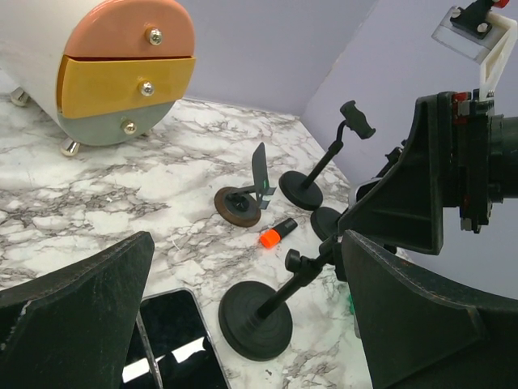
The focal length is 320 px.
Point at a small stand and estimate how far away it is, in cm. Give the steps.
Position in the image: (299, 188)
Edges: (291, 201), (364, 117)
Apparent size = sqrt((364 - 291)^2 + (201 - 117)^2) = 111 px
Actual size ≈ 22.4 cm
Depth = focal length * actual size / apparent size = 320 * 22.4 / 111 = 64.6 cm
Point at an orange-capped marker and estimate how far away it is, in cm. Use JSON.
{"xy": [272, 237], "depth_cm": 56.3}
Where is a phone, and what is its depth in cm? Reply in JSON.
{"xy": [179, 340], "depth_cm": 37.0}
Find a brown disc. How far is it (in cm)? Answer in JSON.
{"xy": [248, 218], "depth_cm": 57.5}
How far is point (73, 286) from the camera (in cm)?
8.6
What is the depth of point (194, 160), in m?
0.63
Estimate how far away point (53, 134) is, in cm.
49.8
